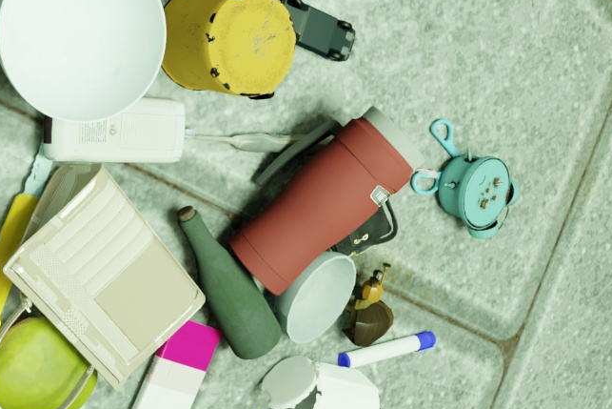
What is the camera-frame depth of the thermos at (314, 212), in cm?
87.7
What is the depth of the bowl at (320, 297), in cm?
93.4
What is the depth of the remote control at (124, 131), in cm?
79.0
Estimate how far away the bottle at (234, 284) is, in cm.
86.8
